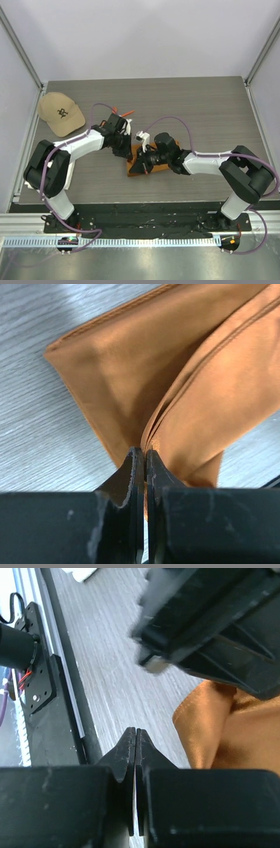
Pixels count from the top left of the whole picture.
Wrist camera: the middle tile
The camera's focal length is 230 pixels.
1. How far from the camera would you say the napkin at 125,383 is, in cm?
~15.4 cm
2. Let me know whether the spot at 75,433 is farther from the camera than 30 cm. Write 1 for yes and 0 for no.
0
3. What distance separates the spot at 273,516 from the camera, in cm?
~3.1 cm
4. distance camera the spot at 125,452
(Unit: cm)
~17.6 cm
